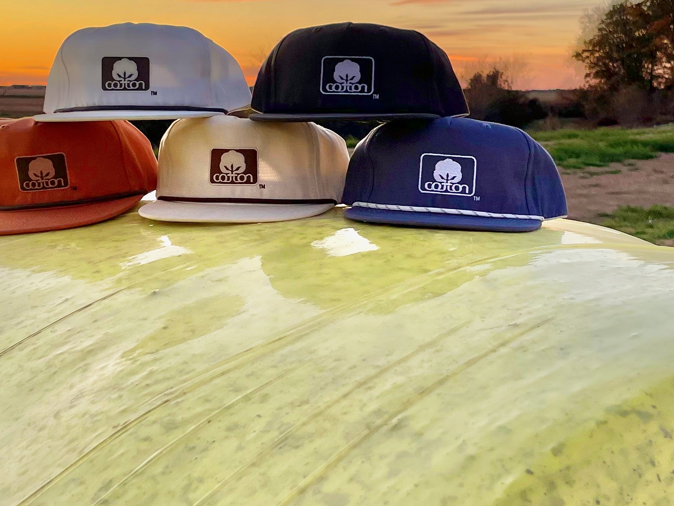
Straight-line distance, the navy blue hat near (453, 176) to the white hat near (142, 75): 31 centimetres.
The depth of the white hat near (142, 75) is 106 centimetres.
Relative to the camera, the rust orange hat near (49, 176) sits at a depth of 109 centimetres.
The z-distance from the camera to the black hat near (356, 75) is 97 centimetres.
